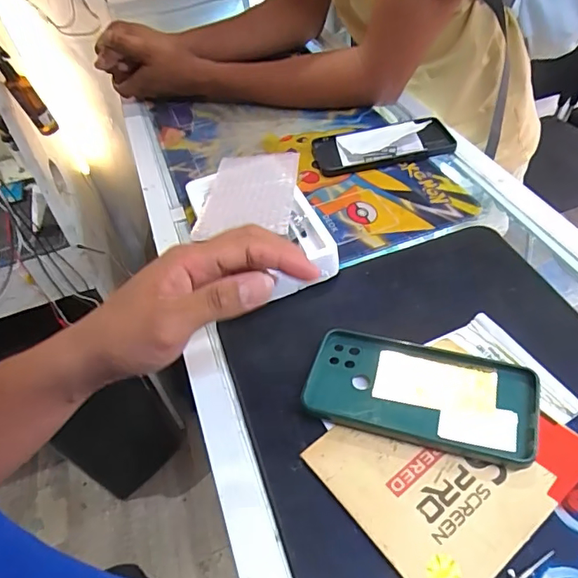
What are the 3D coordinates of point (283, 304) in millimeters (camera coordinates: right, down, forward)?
(-4, 14, 465)

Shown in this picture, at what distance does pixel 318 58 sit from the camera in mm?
682

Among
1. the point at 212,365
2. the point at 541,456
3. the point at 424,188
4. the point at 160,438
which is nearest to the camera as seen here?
the point at 541,456

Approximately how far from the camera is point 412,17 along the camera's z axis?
1.945 feet

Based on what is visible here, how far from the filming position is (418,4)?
1.874 ft

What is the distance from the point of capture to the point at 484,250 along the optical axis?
0.473 metres

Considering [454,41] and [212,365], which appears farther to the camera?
[454,41]

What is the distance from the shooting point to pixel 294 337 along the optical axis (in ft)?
1.425

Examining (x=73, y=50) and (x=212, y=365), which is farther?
(x=73, y=50)

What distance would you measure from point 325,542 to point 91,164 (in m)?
1.405

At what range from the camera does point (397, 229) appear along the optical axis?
20.27 inches

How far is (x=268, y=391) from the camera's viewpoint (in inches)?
15.72

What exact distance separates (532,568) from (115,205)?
4.974 ft

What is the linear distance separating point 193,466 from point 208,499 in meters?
0.105

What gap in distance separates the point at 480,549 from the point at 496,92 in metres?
0.705

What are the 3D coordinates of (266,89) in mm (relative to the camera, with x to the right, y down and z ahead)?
(-32, -292, 719)

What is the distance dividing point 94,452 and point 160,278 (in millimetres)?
1314

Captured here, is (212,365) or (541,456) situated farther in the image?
(212,365)

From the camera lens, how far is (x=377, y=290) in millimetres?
463

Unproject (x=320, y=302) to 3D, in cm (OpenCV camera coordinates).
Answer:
(3.1, 1.3, 45.8)

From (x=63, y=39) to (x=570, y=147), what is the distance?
5.118 feet

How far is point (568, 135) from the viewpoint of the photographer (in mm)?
1669

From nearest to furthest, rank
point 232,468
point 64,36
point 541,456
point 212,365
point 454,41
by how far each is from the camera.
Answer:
point 541,456 < point 232,468 < point 212,365 < point 454,41 < point 64,36
